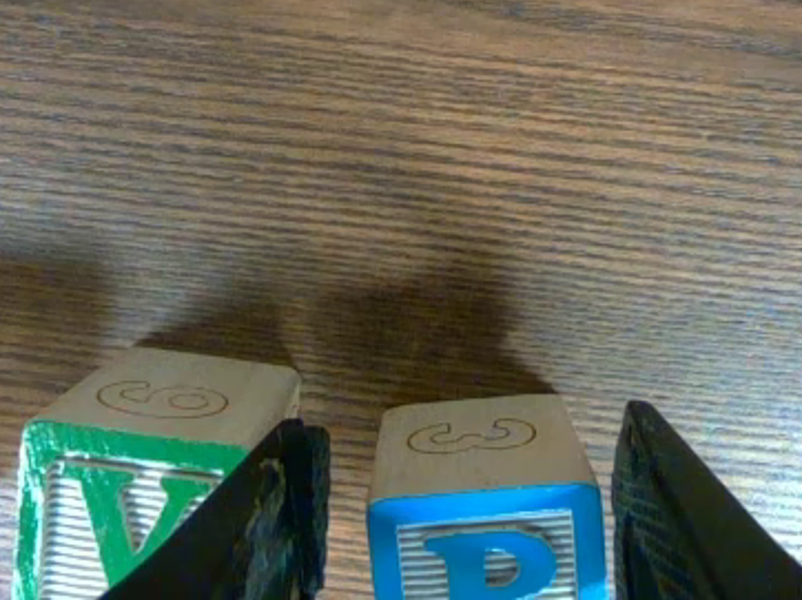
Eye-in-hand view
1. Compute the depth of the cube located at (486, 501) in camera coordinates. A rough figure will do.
0.09 meters.
